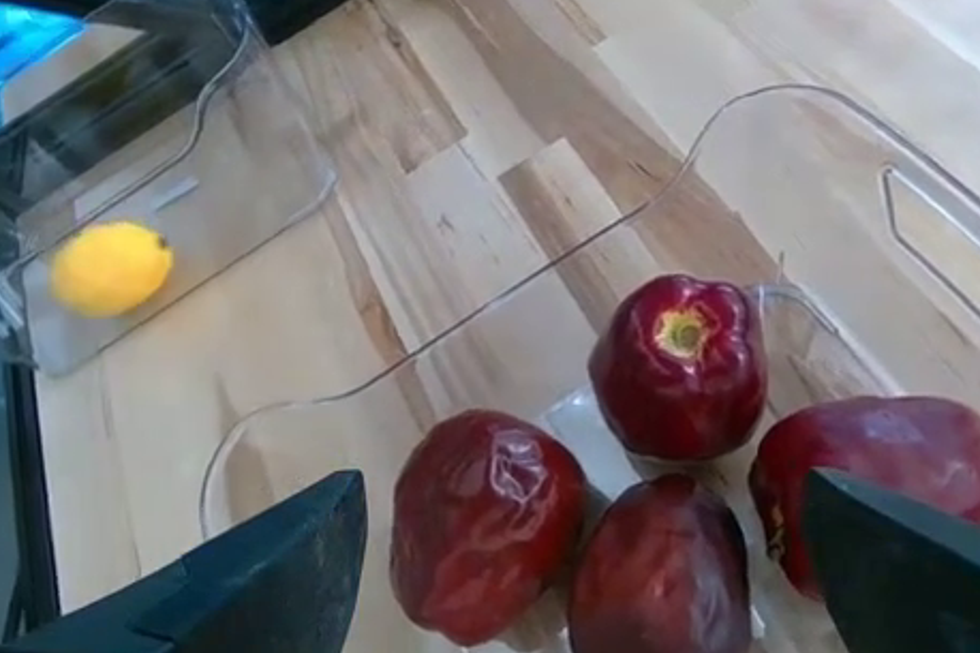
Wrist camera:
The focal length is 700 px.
how far is the yellow lemon away from the gripper tips
(Unit: centimeters) Tell me briefly.
About 39.7 cm straight-line.

